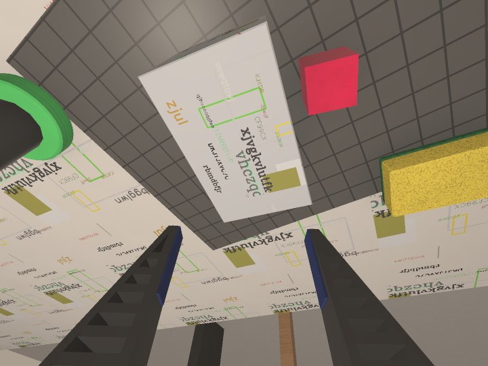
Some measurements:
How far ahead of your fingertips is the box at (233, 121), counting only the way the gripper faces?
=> approx. 6.0 cm
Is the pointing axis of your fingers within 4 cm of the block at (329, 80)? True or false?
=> false
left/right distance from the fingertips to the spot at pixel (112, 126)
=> left by 14.7 cm
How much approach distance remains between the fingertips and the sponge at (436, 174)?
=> approx. 11.2 cm
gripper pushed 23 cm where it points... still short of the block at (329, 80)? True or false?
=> false
